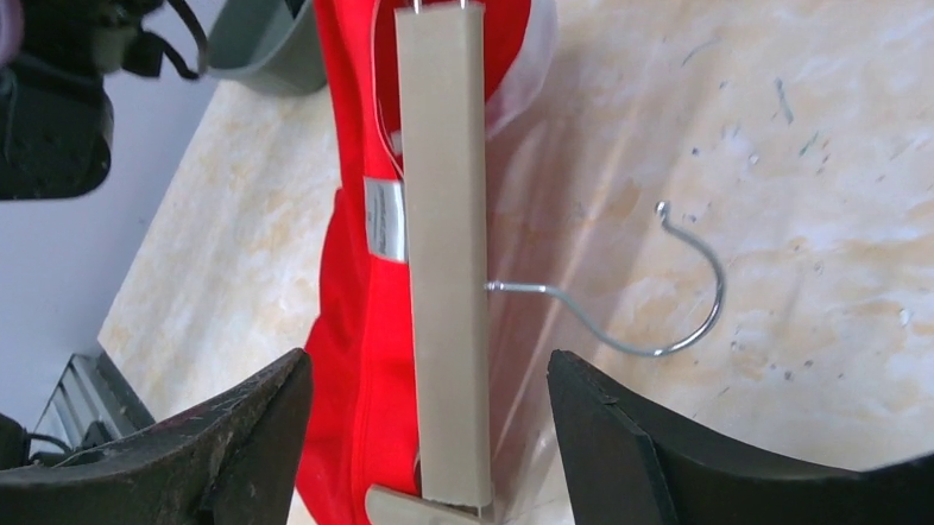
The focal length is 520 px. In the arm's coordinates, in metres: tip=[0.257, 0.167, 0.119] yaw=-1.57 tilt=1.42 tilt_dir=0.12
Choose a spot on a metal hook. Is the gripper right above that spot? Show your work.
Metal hook: pixel (542, 291)
Going straight down, the gripper lands at: (591, 431)
Gap right in the image ≈ -0.014 m
Gap up in the image ≈ 0.072 m
Image right, in the arm's axes = (cos(yaw), sin(yaw)) = (cos(-1.57), sin(-1.57)) = (0.001, -1.000)
Image up, in the arm's axes = (-sin(yaw), cos(yaw)) = (1.000, 0.001)
Move = gap right * image right + gap up * image up = -0.014 * (0.001, -1.000) + 0.072 * (1.000, 0.001) = (0.072, 0.014) m
Target = tip + move = (0.257, 0.167) + (0.072, 0.014) = (0.329, 0.181) m
Length of the move = sqrt(0.072^2 + 0.014^2) = 0.073 m
Lined up (within 0.02 m)? 0.073 >= 0.02, so no
